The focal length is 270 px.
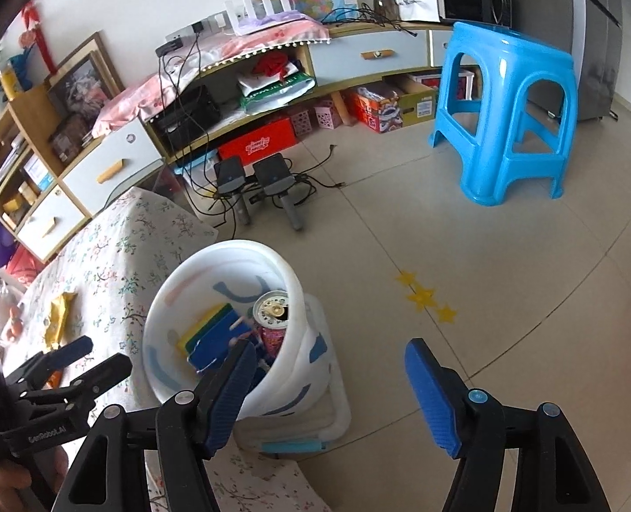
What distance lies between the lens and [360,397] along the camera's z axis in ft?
1.431

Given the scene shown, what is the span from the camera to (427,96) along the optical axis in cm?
84.8

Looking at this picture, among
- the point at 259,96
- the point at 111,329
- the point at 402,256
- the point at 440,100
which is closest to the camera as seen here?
the point at 111,329

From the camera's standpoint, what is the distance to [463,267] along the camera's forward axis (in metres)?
0.537

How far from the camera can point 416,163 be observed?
0.776 metres

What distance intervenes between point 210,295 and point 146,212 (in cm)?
22.6

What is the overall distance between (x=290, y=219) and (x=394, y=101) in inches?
23.05

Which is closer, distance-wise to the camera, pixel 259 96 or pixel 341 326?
pixel 341 326

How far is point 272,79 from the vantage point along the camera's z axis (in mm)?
753

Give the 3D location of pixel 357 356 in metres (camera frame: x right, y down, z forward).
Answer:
(0.078, 0.189, 0.484)

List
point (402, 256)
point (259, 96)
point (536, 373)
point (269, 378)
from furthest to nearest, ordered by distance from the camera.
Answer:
point (259, 96)
point (402, 256)
point (536, 373)
point (269, 378)

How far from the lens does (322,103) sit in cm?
92.9

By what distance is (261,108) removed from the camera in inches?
29.80

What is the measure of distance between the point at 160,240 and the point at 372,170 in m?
0.626

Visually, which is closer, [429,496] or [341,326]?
[429,496]

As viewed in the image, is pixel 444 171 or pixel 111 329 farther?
pixel 444 171

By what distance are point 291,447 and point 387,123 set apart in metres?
0.991

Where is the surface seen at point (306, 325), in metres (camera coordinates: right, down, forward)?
(-0.008, 0.056, 0.215)

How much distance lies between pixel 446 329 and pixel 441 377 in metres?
0.456

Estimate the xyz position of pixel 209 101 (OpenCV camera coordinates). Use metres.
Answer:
(-0.346, -0.505, 0.729)

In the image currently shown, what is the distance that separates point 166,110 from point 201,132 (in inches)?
5.75

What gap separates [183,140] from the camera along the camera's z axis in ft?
2.455

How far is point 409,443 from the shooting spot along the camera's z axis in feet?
1.195
